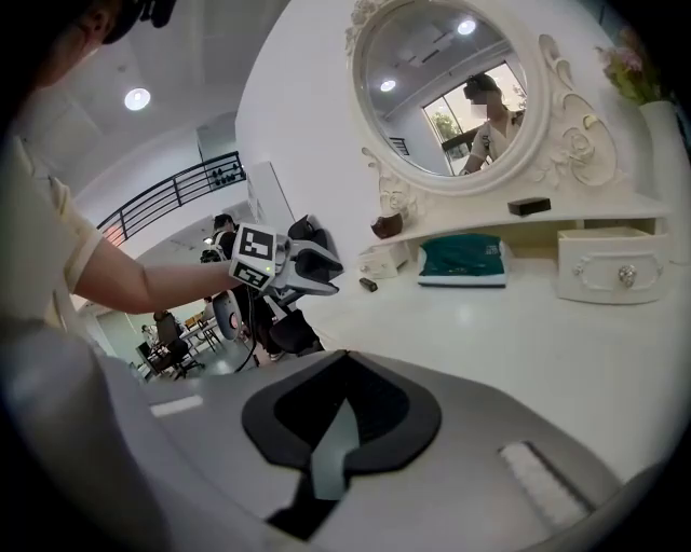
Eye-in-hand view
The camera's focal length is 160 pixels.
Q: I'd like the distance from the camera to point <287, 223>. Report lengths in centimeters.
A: Approx. 155 centimeters.
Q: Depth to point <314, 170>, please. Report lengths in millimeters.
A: Approx. 846 millimeters.
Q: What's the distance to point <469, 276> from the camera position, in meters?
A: Approx. 0.23 meters.
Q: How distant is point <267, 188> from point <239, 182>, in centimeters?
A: Approx. 239 centimeters.
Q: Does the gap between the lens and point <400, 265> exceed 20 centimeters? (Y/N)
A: Y.
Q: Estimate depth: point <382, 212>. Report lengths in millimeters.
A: Approx. 576 millimeters.
